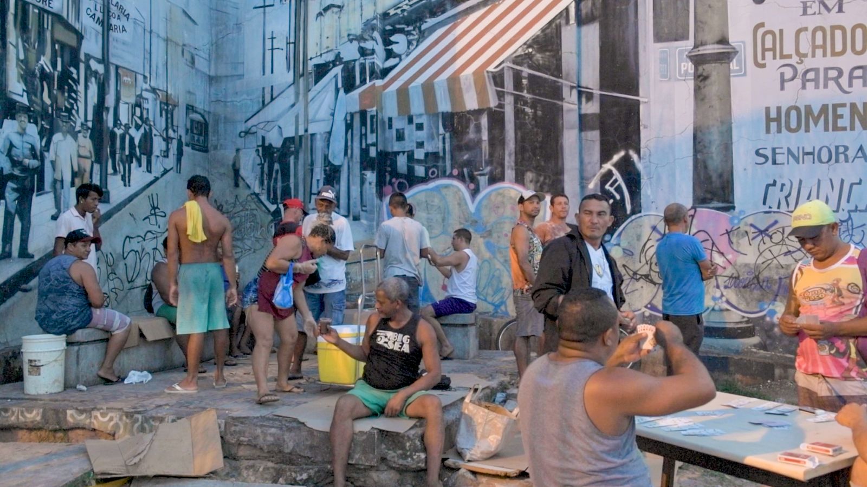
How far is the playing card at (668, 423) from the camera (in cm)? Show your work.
Edges: (642, 423), (693, 420)
True size ≈ 23.5 cm
Size in pixels = √((693 - 642)² + (423 - 420)²) = 51 px
Focal length ≈ 810 px
Distance from the camera = focal length · true size / size in pixels = 810 · 23.5 / 51 = 373.2 cm
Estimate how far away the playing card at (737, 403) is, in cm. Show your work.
Edges: (723, 405), (757, 400)
True size ≈ 17.6 cm
Size in pixels = √((757 - 723)² + (405 - 400)²) = 34 px
Distance from the camera = focal length · true size / size in pixels = 810 · 17.6 / 34 = 419.3 cm
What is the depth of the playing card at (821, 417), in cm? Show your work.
Edges: (807, 419), (835, 416)
True size ≈ 13.4 cm
Size in pixels = √((835 - 807)² + (419 - 416)²) = 28 px
Distance from the camera = focal length · true size / size in pixels = 810 · 13.4 / 28 = 387.6 cm
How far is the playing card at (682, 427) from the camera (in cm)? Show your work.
Edges: (663, 429), (702, 425)
True size ≈ 18.0 cm
Size in pixels = √((702 - 663)² + (429 - 425)²) = 39 px
Distance from the camera = focal length · true size / size in pixels = 810 · 18.0 / 39 = 373.8 cm
